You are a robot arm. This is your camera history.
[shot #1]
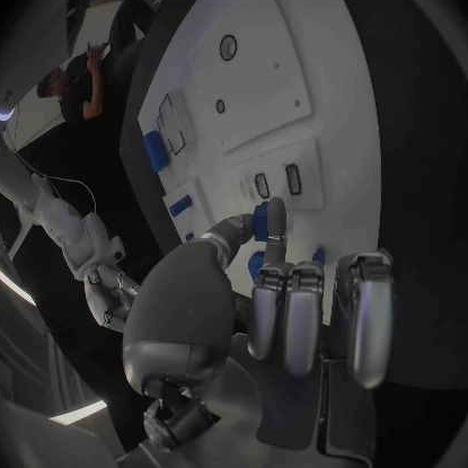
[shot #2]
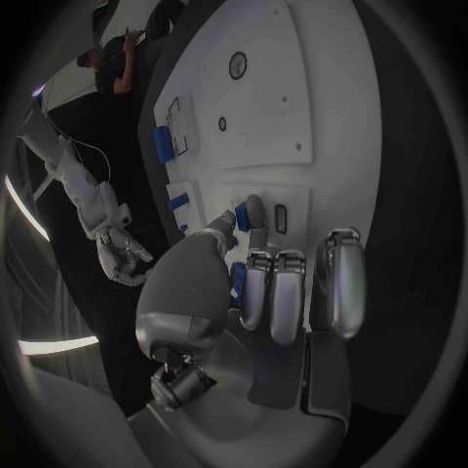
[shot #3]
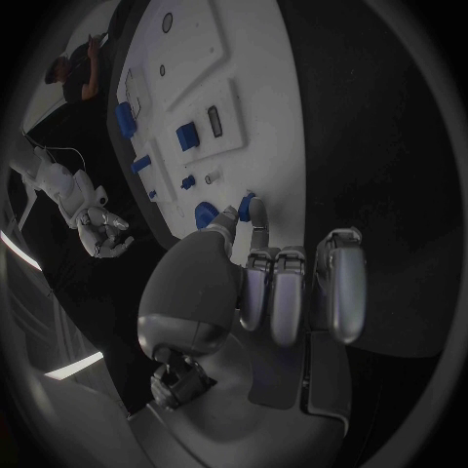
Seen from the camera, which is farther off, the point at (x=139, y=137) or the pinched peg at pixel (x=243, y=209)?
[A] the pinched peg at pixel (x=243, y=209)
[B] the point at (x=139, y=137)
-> [B] the point at (x=139, y=137)
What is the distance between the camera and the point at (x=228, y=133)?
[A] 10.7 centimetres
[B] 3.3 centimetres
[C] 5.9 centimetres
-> [A] 10.7 centimetres
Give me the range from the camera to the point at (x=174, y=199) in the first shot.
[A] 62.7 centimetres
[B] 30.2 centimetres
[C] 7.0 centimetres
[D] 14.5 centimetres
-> [B] 30.2 centimetres
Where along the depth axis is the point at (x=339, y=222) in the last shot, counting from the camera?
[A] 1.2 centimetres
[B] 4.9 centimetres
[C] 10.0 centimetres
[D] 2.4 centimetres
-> [C] 10.0 centimetres
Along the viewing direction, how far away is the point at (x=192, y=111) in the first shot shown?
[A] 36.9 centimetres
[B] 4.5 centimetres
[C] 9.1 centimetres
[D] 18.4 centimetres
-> [D] 18.4 centimetres
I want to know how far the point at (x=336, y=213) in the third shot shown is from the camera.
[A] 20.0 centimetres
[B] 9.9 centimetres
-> [B] 9.9 centimetres
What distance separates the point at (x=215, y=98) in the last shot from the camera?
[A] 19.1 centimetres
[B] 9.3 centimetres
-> [B] 9.3 centimetres
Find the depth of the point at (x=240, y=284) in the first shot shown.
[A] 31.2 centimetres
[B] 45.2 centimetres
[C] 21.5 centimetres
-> [A] 31.2 centimetres
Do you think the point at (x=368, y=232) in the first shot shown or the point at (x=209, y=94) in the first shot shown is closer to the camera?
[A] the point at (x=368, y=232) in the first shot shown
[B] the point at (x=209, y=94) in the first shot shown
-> [A] the point at (x=368, y=232) in the first shot shown
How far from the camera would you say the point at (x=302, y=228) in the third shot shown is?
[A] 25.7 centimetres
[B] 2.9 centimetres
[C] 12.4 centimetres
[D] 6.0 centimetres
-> [C] 12.4 centimetres
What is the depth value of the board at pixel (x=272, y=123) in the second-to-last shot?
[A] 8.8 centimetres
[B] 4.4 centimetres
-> [A] 8.8 centimetres
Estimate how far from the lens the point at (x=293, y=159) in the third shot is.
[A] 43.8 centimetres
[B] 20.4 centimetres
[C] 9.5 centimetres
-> [C] 9.5 centimetres
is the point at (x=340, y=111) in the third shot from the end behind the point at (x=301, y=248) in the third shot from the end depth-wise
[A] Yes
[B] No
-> [B] No
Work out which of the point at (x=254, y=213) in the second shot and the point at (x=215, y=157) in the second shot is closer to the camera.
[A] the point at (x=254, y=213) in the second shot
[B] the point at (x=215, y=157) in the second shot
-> [A] the point at (x=254, y=213) in the second shot
